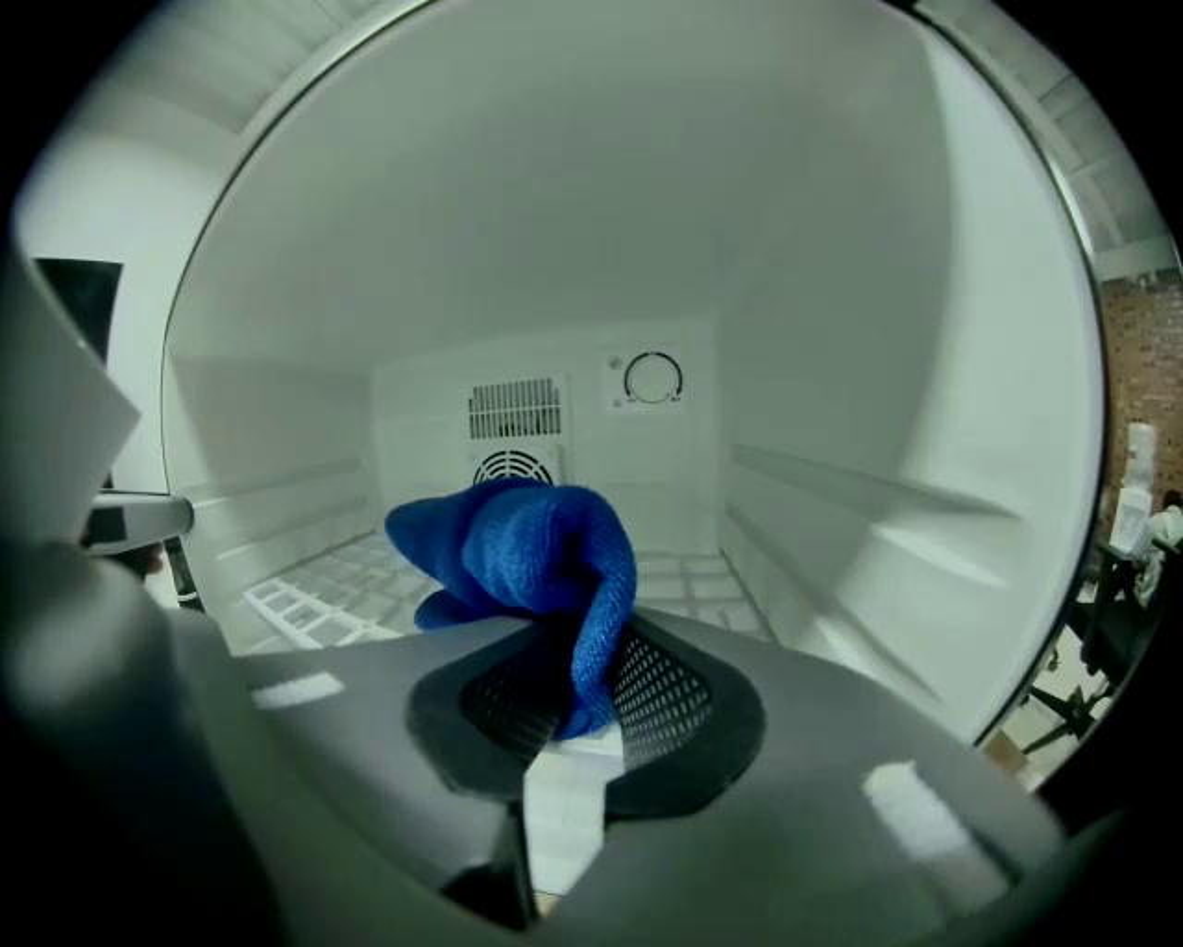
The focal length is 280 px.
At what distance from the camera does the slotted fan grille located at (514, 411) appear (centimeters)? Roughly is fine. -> around 24 centimeters
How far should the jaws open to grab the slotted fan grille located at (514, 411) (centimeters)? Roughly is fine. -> around 5 centimeters
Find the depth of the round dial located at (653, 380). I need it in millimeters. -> around 211 millimeters
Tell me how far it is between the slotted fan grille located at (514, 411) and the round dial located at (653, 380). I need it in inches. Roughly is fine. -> around 5 inches
